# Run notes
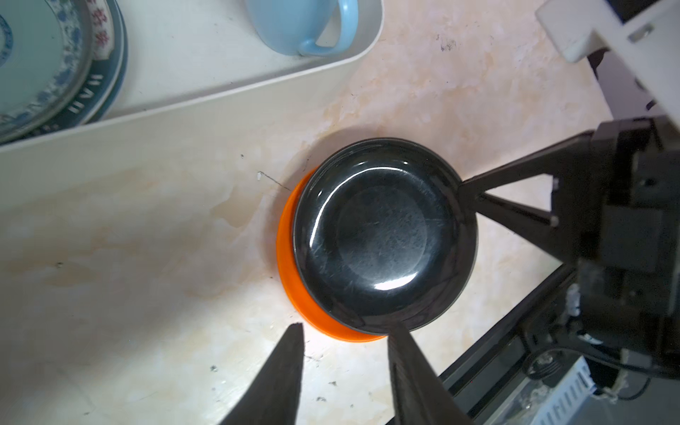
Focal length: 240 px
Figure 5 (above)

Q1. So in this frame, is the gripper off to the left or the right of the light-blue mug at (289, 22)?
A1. right

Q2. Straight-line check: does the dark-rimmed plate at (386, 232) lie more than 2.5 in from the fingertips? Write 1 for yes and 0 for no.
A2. 1

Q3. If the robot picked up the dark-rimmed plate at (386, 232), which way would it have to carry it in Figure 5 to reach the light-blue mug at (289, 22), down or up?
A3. up

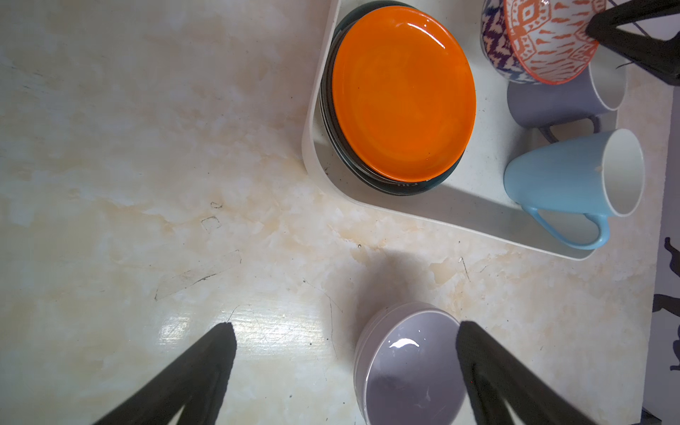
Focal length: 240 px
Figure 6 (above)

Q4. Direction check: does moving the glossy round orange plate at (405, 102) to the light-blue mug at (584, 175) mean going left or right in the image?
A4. right

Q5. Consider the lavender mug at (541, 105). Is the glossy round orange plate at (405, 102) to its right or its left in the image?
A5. left

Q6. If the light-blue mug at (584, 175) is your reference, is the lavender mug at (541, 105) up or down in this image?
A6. up

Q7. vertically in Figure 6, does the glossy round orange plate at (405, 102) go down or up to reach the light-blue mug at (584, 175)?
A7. down

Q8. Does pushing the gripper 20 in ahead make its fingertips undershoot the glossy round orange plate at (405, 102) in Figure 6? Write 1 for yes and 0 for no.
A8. 0

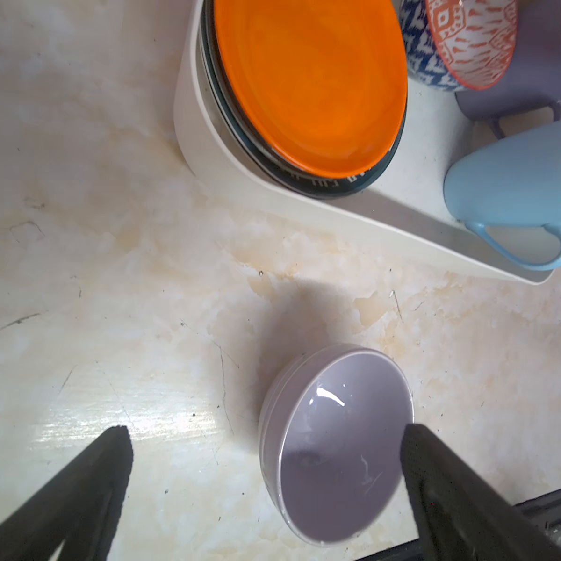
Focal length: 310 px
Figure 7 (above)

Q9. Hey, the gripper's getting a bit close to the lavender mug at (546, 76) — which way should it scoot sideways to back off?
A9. left

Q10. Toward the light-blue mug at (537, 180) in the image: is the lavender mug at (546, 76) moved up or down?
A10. down

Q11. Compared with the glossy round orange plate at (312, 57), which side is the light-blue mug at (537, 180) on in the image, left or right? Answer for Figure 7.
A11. right

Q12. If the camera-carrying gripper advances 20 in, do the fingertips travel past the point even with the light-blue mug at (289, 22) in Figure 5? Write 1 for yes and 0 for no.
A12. 1

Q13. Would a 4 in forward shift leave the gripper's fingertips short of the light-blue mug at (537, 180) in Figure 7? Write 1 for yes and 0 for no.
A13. 1

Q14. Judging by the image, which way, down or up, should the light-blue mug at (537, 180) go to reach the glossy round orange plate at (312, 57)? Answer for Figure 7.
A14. up

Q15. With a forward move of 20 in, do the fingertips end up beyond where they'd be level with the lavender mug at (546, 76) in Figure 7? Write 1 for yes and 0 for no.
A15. 1

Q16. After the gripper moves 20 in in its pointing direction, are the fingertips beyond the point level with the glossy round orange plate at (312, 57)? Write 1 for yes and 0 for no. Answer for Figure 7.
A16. 1

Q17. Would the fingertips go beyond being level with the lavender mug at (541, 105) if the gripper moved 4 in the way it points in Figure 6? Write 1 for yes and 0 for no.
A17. 0

